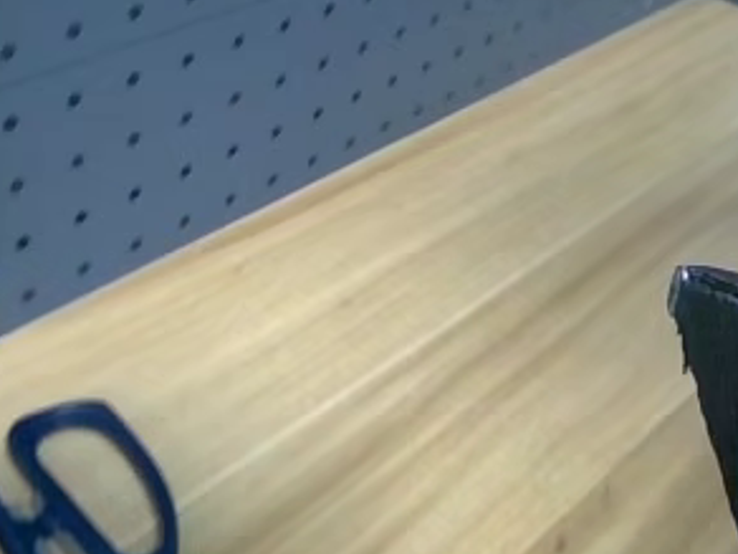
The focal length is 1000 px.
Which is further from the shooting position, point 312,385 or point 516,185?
point 516,185

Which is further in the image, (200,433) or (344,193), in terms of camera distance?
(344,193)

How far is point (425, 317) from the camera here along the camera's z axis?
39.2 centimetres

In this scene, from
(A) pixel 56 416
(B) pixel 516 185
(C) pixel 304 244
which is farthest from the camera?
(B) pixel 516 185

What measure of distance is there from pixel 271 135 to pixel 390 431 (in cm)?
13.7

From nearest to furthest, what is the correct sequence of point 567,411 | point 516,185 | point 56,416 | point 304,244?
point 56,416, point 567,411, point 304,244, point 516,185

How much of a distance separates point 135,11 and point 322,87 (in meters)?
0.11

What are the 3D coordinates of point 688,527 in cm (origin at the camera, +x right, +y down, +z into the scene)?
(10.1, 8.0, 33.6)

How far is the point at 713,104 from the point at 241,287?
302 millimetres

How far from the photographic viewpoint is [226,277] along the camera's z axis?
1.292ft

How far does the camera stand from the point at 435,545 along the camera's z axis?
0.32 m

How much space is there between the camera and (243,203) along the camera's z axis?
419 mm

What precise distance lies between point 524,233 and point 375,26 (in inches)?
4.32

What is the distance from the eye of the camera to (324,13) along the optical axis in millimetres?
395

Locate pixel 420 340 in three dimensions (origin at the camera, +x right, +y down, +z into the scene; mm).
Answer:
(18, 23, 382)

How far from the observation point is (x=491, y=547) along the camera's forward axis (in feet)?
1.04

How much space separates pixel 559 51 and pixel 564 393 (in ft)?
0.85

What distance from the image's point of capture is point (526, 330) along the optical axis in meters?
0.39

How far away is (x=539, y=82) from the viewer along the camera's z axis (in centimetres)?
54.9

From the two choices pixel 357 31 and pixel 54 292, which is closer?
pixel 54 292

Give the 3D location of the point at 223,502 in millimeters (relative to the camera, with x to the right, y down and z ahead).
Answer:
(-46, 71, 314)

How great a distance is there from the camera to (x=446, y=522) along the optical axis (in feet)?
1.06

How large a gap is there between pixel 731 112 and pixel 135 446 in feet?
1.24
